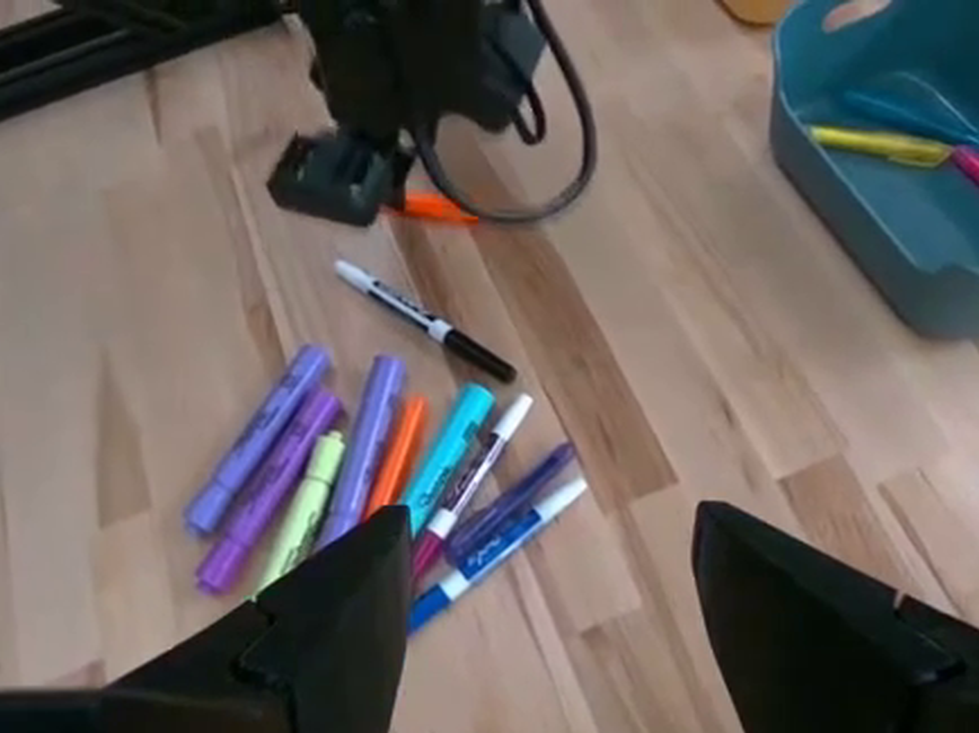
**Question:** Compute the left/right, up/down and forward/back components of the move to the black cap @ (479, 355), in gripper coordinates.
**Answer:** Left by 1.8 cm; down by 6.2 cm; forward by 30.2 cm.

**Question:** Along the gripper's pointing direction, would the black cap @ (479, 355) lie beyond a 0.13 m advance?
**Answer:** Yes.

